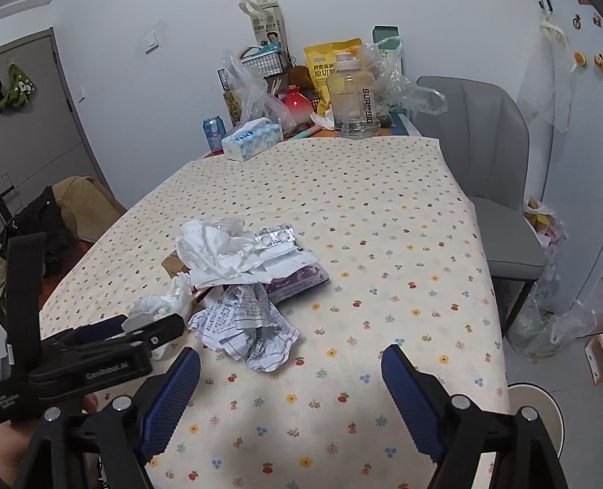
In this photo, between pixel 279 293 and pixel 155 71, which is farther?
pixel 155 71

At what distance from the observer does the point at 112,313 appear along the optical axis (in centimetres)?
27.6

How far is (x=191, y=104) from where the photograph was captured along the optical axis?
111.7 cm

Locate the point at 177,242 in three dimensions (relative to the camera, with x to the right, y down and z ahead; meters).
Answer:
(-0.117, -0.004, 0.238)

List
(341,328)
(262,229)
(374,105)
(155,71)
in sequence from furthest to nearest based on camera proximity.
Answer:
(155,71) > (374,105) > (262,229) > (341,328)

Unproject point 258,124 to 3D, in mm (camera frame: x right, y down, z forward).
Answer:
(-107, -309, 639)

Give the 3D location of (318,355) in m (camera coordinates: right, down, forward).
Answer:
(0.014, 0.086, 0.198)

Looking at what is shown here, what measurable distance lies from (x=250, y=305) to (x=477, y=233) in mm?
284

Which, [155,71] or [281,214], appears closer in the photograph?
[281,214]

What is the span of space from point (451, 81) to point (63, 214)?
1400mm

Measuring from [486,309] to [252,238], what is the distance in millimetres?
250

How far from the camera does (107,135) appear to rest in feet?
4.30

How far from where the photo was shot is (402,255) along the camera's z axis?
0.894ft

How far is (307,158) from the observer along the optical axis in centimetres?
56.5

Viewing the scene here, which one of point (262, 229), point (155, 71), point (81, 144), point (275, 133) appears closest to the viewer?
point (262, 229)

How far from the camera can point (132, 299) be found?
11.59 inches

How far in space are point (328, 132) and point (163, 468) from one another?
81.4 cm

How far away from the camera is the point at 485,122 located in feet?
2.50

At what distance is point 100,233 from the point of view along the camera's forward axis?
60.4 cm

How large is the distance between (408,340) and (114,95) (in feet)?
5.87

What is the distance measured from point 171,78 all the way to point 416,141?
1.17 meters

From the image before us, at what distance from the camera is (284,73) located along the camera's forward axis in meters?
0.87

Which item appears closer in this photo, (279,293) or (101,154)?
(279,293)
